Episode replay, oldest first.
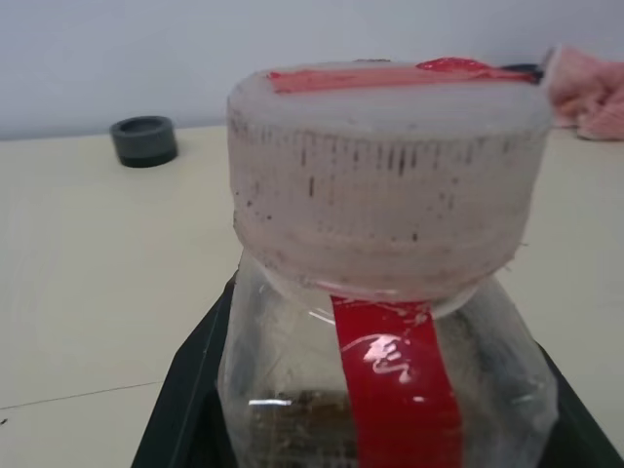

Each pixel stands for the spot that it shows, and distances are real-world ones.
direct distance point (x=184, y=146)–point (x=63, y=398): 32.1 centimeters.
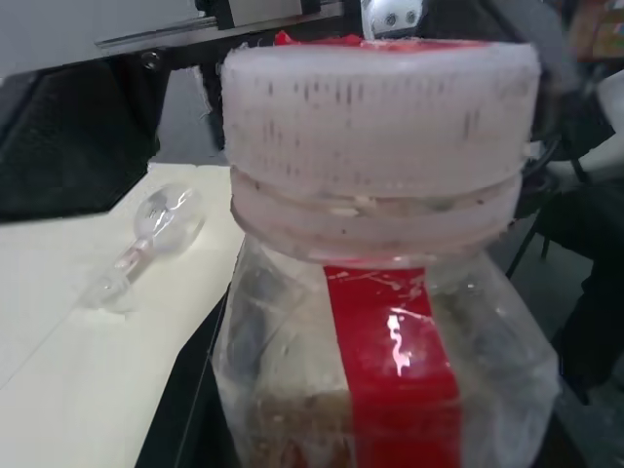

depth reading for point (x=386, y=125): 5.8 centimeters.
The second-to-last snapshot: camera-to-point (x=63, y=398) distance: 18.4 centimeters.
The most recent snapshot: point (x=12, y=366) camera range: 30.7 centimeters.
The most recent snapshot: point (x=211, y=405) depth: 6.1 centimeters.
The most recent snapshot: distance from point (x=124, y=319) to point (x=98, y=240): 13.5 centimeters.
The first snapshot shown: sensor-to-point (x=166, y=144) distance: 40.6 centimeters.
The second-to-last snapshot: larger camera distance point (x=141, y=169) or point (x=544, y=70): Point (x=544, y=70).
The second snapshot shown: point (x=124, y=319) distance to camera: 34.4 centimeters.
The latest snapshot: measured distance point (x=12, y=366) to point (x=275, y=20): 34.9 centimeters.
